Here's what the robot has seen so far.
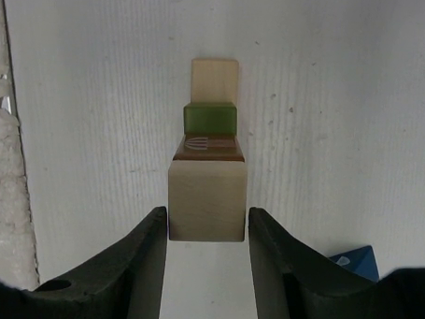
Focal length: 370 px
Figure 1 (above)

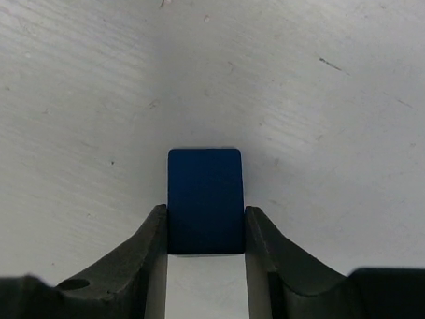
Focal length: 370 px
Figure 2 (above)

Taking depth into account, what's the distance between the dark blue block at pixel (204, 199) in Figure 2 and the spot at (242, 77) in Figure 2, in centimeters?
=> 4.7 cm or so.
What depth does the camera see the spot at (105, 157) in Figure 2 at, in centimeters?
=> Its depth is about 14.9 cm.
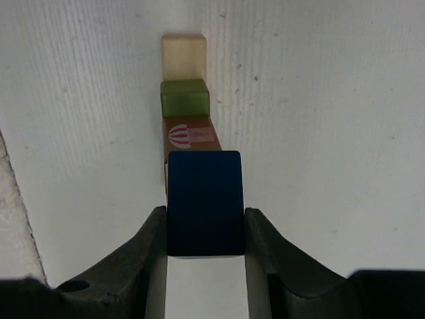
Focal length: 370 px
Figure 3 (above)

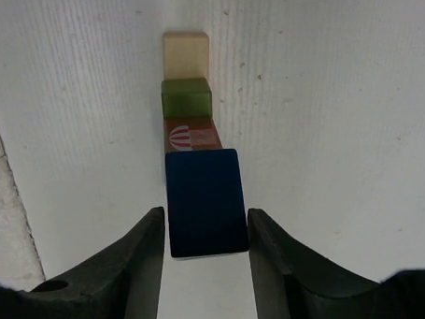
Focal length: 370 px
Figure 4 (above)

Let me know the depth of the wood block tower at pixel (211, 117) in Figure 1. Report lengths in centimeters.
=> The wood block tower at pixel (211, 117) in Figure 1 sits about 20.6 cm away.
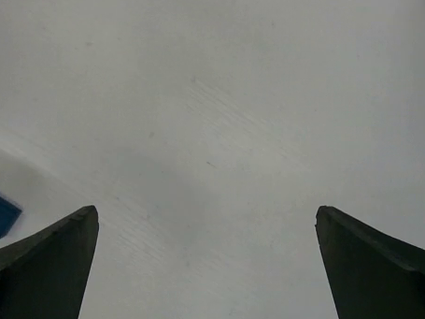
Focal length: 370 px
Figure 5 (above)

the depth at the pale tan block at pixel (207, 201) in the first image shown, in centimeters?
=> Roughly 13.8 cm.
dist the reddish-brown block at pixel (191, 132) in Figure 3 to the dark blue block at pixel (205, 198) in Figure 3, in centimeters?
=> They're about 7.5 cm apart.
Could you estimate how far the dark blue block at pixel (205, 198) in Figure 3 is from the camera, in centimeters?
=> That's 13.5 cm.
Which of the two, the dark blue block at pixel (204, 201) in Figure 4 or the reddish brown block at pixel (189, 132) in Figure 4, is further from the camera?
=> The reddish brown block is farther.
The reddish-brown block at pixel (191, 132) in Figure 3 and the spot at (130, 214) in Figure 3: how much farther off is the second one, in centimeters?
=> Depth difference is 9.9 cm.
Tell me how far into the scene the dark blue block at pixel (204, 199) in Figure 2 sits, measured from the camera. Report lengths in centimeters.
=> Roughly 13.9 cm.
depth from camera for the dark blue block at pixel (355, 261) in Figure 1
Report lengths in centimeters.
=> Depth: 25.9 cm.
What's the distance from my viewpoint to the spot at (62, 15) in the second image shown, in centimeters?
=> 12.4 cm from the camera.
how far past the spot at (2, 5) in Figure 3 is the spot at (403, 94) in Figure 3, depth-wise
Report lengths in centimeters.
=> That's about 6.7 cm.
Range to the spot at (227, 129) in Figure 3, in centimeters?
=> Roughly 28.2 cm from the viewpoint.
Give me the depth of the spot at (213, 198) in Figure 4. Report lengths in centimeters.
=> 14.1 cm, roughly.
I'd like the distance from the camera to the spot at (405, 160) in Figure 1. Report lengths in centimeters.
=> It's roughly 25.5 cm from the lens.
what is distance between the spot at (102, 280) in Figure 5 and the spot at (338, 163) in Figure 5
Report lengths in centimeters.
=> Roughly 24.9 cm.
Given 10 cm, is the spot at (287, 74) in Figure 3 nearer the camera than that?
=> No
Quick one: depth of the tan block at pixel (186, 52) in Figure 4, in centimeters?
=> Close to 23.4 cm.
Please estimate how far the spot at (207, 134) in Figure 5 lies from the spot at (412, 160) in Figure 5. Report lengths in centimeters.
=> Roughly 20.3 cm.
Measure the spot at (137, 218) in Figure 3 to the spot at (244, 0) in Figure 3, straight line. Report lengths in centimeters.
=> Looks like 18.6 cm.
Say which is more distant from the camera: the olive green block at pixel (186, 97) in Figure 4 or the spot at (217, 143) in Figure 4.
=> The olive green block at pixel (186, 97) in Figure 4 lies farther out.
